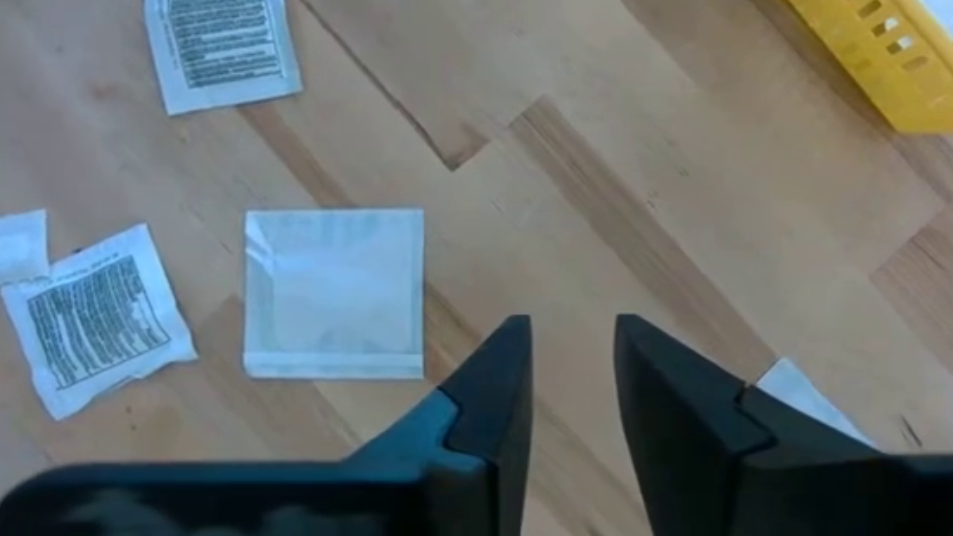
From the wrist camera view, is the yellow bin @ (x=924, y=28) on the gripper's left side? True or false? false
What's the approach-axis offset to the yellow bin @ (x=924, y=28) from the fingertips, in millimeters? 65 mm
